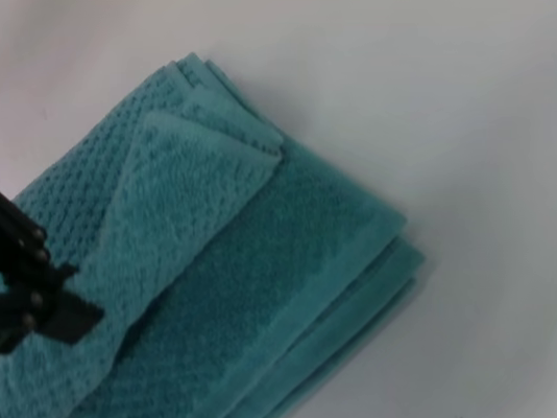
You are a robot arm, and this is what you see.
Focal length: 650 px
[INFO] camera range to pixel 314,305: 29.0 cm
[INFO] pixel 403,29 z distance from camera: 31.3 cm
[INFO] viewer distance to pixel 70,256: 31.8 cm
[INFO] estimated depth of pixel 173,209: 29.4 cm
[INFO] viewer distance to pixel 394,234: 29.2 cm
[INFO] depth at pixel 167,181: 29.7 cm
[INFO] depth reading for pixel 162,82: 33.0 cm
